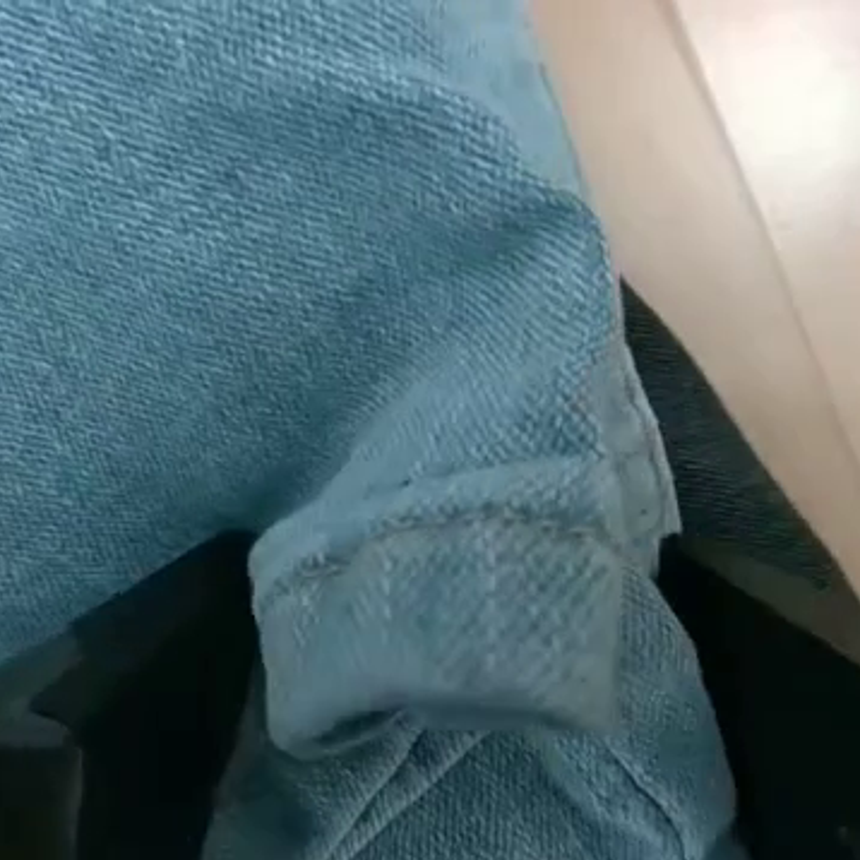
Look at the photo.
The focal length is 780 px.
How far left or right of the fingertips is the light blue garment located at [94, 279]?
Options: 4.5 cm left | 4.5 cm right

4.5 cm left

